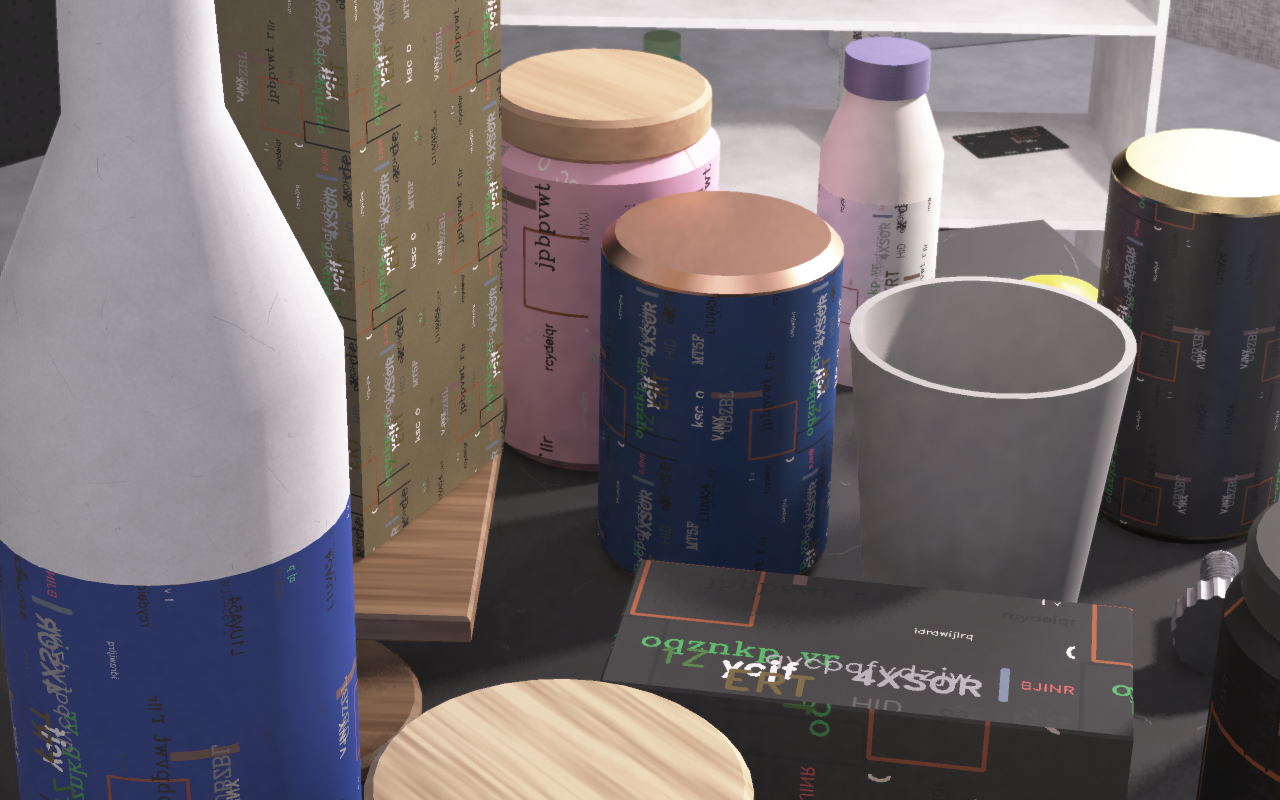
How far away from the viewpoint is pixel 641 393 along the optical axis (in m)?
0.782

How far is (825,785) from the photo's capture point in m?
0.641

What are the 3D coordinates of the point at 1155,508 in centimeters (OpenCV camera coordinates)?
(16.7, 3.5, 83.7)

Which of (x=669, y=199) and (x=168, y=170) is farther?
(x=669, y=199)

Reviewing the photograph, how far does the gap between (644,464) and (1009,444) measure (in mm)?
139

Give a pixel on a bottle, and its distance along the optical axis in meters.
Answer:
(881, 176), 0.904 meters

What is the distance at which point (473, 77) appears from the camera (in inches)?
26.35

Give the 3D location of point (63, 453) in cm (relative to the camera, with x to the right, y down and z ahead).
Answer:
(-11.3, 1.1, 50.9)

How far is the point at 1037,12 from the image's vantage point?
1998 mm

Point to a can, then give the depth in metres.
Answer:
(718, 382), 0.770 metres

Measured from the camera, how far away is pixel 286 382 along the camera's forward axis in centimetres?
51.6

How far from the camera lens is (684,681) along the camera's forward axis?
0.640 metres

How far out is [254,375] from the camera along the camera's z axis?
51.1cm

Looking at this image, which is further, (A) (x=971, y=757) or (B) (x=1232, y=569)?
(B) (x=1232, y=569)

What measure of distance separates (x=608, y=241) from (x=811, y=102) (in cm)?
294.2

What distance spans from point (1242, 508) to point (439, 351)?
294mm

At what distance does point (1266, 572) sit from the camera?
1.973 ft

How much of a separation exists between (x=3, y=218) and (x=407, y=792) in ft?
9.329

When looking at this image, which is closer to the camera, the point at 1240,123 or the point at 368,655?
the point at 368,655
